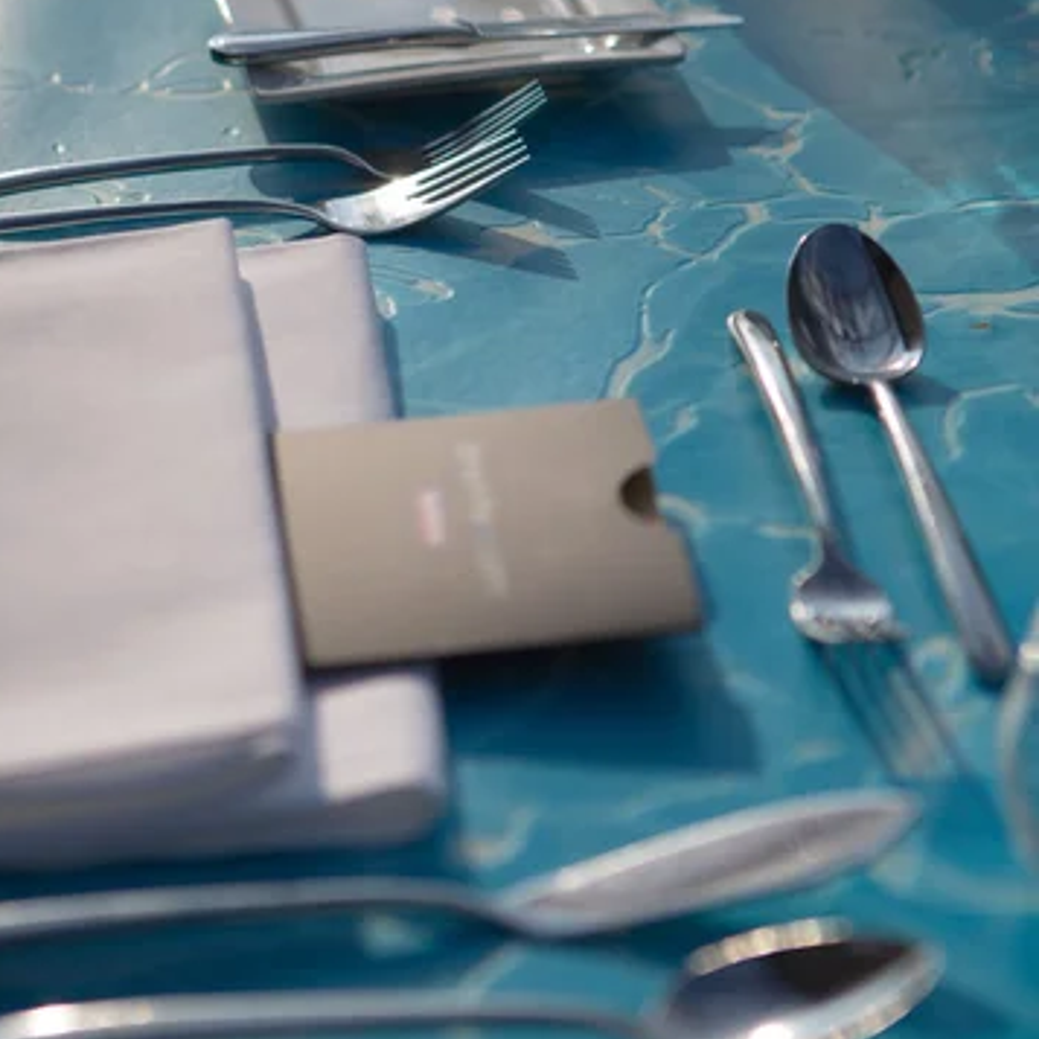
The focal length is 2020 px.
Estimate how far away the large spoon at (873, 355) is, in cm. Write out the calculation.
Edges: (794, 249), (1013, 651)
Physical span parallel to the image plane: about 15.6 cm
Span in the image = sqrt((1013 - 794)^2 + (651 - 249)^2) = 458 px
Depth = focal length * physical span / span in the image = 2020 * 15.6 / 458 = 68.8 cm
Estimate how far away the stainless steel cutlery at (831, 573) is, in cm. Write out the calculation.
Edges: (729, 315), (869, 644)
Physical span parallel to the image plane: about 10.4 cm
Span in the image = sqrt((869 - 729)^2 + (644 - 315)^2) = 358 px
Depth = focal length * physical span / span in the image = 2020 * 10.4 / 358 = 58.7 cm
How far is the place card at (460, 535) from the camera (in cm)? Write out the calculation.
Edges: (289, 572), (679, 532)
Physical span parallel to the image plane: about 11.0 cm
Span in the image = sqrt((679 - 289)^2 + (572 - 532)^2) = 392 px
Depth = focal length * physical span / span in the image = 2020 * 11.0 / 392 = 56.7 cm
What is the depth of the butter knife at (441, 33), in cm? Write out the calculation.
Edges: (209, 50), (738, 16)
Physical span parallel to the image plane: about 21.4 cm
Span in the image = sqrt((738 - 209)^2 + (50 - 16)^2) = 530 px
Depth = focal length * physical span / span in the image = 2020 * 21.4 / 530 = 81.6 cm
